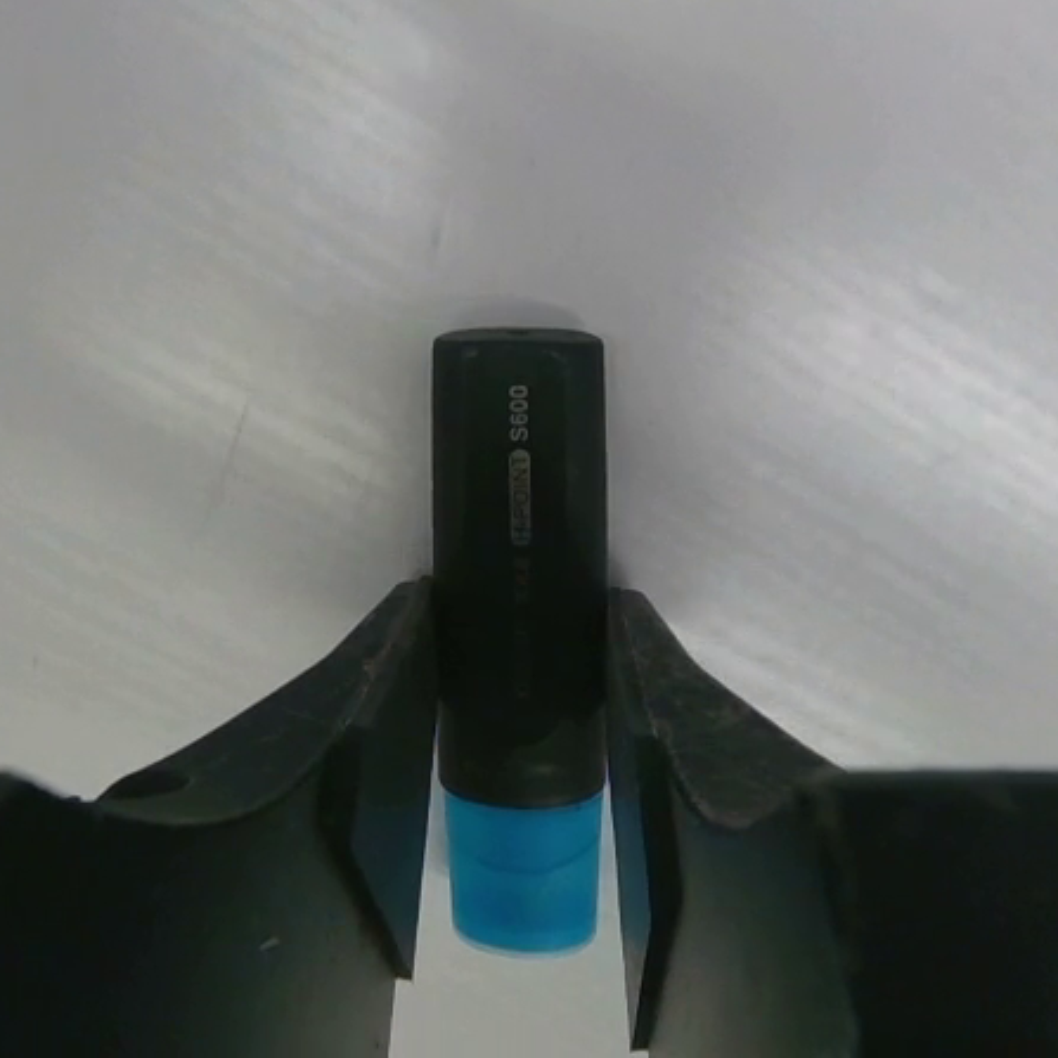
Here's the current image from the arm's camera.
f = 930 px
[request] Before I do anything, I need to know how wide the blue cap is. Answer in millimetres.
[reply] 23
